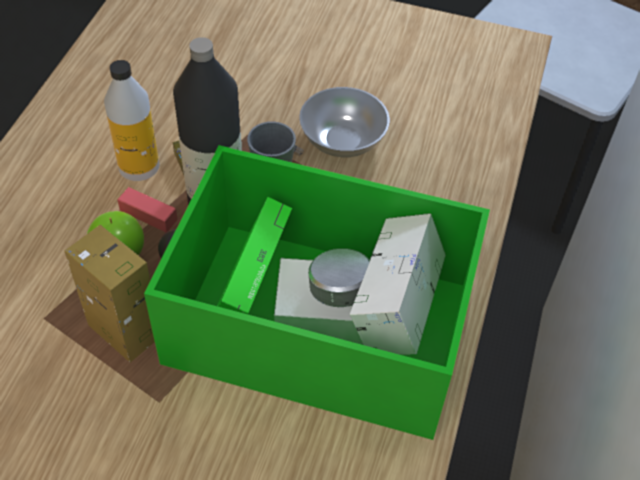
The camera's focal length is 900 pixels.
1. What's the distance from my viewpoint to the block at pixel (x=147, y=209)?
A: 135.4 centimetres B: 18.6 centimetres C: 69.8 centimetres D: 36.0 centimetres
A: 135.4 centimetres
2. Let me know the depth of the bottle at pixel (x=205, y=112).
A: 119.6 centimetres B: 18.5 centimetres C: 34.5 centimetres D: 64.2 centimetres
A: 119.6 centimetres
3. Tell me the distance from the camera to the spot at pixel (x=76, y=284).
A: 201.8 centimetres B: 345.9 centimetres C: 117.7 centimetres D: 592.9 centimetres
C: 117.7 centimetres
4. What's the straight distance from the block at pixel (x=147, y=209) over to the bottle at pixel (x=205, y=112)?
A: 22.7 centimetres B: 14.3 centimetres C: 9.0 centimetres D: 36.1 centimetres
A: 22.7 centimetres
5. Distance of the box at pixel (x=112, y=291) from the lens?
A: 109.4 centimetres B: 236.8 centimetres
A: 109.4 centimetres
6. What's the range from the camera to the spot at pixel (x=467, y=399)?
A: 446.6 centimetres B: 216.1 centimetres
B: 216.1 centimetres
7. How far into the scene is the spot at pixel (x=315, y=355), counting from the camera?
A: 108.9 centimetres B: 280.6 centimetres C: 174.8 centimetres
A: 108.9 centimetres
